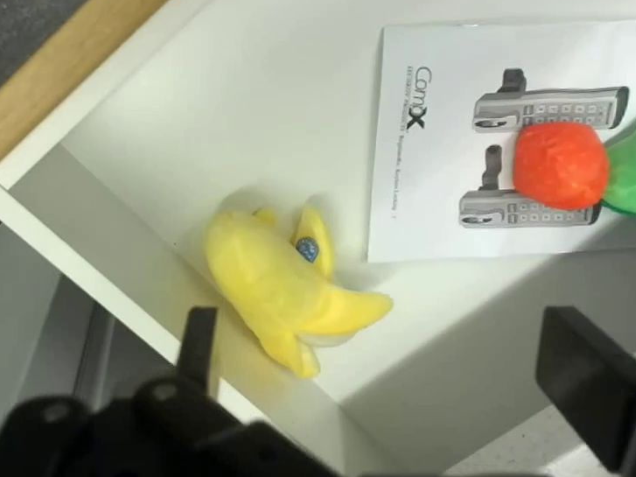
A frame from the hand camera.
The camera sees the printed sheet at (x=416, y=222) at a depth of 41.9 centimeters.
A string stretched from the printed sheet at (x=416, y=222) to the red-orange toy at (x=561, y=164) would measure 9.1 centimeters.
The depth at the red-orange toy at (x=561, y=164) is 37.1 centimeters.
The yellow plush toy at (x=272, y=284) and the surface at (x=466, y=199) are 13.7 centimeters apart.
